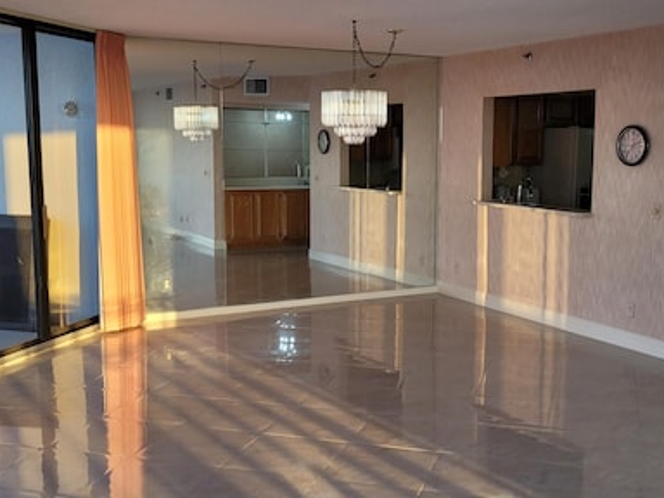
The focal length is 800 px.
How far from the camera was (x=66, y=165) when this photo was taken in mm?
6437

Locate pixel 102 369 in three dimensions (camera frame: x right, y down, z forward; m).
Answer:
(-1.59, 0.84, 5.68)

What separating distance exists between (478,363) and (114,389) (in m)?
2.48

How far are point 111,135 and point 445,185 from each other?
3401 millimetres

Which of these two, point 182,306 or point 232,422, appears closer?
point 232,422

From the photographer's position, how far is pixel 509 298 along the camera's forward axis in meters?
7.42

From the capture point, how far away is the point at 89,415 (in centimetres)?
469

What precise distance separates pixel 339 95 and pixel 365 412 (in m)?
2.23

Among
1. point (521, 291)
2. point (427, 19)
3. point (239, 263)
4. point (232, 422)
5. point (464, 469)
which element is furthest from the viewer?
point (239, 263)

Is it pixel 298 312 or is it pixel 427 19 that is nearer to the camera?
pixel 427 19

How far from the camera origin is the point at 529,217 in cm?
712

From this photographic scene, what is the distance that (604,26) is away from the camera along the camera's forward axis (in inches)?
230

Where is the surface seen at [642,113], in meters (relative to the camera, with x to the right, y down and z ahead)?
(2.35, -1.03, 5.87)

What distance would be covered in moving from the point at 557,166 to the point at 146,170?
154 inches

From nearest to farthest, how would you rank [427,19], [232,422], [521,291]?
[232,422] → [427,19] → [521,291]

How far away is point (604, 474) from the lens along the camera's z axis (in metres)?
3.74

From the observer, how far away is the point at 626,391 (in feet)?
16.4

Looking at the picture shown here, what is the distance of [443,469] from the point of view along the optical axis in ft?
12.6

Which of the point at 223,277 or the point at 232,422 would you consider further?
the point at 223,277

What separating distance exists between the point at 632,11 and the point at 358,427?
3224 mm

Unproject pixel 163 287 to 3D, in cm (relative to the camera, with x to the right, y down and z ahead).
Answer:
(-159, 37, 772)

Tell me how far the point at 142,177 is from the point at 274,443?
12.2 ft

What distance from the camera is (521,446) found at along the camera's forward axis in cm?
410
